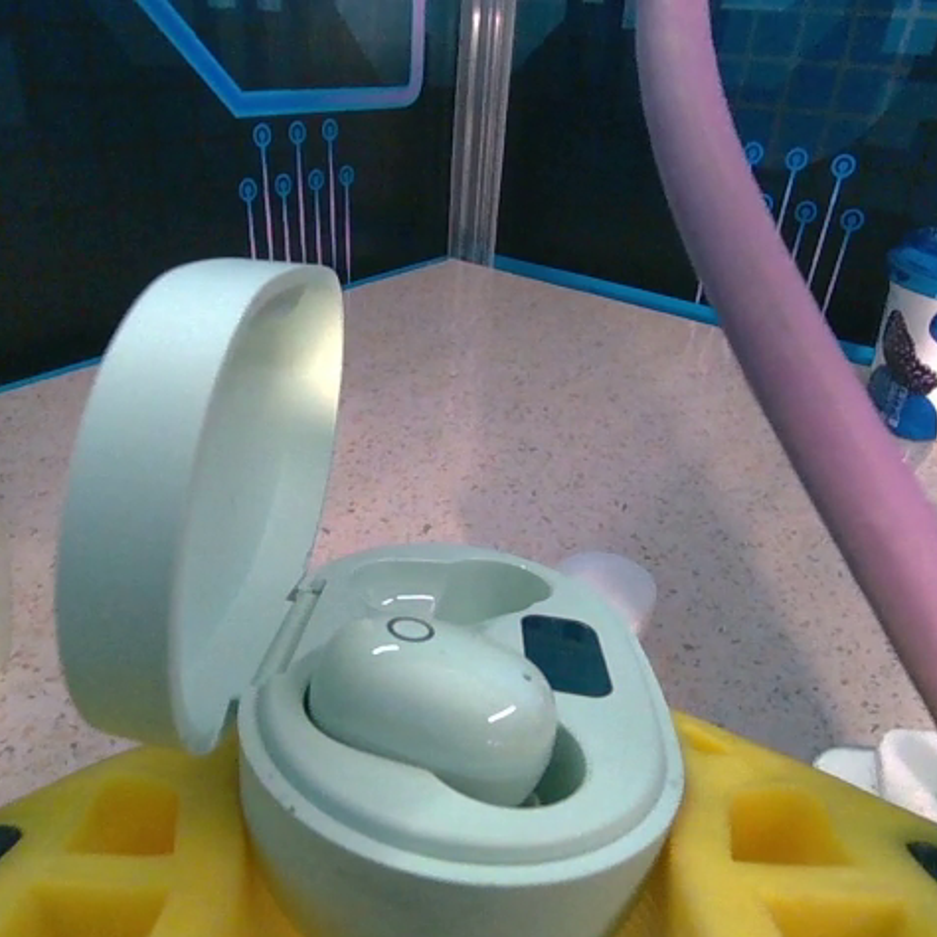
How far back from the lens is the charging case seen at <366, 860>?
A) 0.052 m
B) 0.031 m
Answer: A
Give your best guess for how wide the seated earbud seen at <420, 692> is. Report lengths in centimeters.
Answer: 1.2 cm.
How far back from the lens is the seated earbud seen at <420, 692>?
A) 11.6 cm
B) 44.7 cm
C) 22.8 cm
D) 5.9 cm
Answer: D
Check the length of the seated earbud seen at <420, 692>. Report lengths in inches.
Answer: 0.8 in.
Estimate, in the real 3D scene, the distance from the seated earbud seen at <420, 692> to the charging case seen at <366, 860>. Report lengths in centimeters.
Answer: 1.2 cm.
